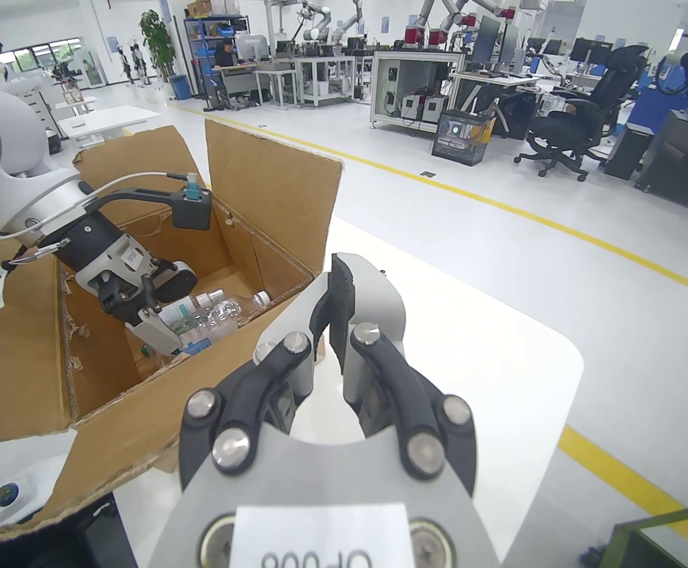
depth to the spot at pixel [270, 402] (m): 0.07
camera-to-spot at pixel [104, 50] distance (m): 4.42
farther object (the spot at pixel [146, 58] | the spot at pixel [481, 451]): spot at pixel [146, 58]
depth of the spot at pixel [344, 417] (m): 0.33
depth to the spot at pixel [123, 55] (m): 4.55
